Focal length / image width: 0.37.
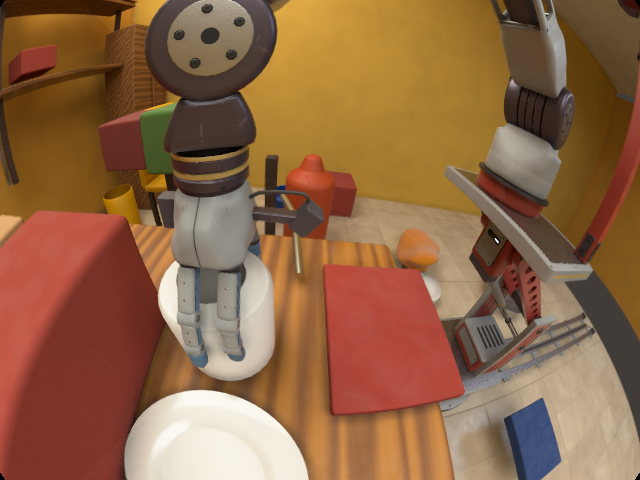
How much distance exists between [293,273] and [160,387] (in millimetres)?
313

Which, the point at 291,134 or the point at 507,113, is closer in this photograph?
the point at 507,113

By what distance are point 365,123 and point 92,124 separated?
2.562 m

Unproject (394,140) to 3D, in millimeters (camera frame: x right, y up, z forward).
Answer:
(738, 986, 2147)

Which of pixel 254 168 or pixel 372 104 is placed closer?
pixel 372 104

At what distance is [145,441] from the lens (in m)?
0.159

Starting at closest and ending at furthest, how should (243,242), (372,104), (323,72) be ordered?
1. (243,242)
2. (323,72)
3. (372,104)

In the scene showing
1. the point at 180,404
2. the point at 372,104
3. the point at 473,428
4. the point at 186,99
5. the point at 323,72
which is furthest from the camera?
the point at 372,104

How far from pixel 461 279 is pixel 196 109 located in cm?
201.1

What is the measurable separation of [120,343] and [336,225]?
1895mm

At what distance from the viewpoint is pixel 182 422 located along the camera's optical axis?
199mm

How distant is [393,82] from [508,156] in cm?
199.1

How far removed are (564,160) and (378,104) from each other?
10.379 feet

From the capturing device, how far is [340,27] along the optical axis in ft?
4.833

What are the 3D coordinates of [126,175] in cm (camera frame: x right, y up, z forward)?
(-177.1, 59.0, 162.3)

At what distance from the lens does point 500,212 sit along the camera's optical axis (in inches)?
12.30

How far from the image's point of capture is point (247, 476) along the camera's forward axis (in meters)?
0.169

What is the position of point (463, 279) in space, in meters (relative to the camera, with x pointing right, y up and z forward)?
(1.160, -0.319, 1.671)

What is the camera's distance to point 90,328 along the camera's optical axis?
14.5 centimetres

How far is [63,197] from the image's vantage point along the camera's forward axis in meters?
1.077

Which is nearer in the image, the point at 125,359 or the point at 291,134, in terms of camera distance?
the point at 125,359

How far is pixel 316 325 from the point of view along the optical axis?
0.369m

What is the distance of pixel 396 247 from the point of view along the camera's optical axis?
1.894 meters
